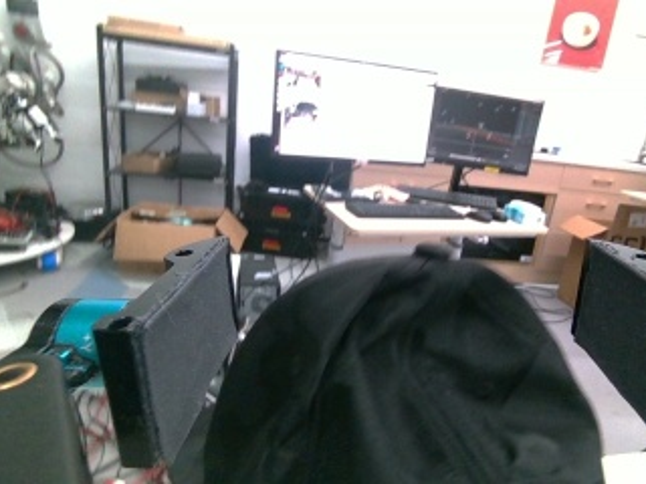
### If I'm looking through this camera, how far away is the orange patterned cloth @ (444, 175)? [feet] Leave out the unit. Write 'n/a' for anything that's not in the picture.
n/a

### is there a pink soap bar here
No.

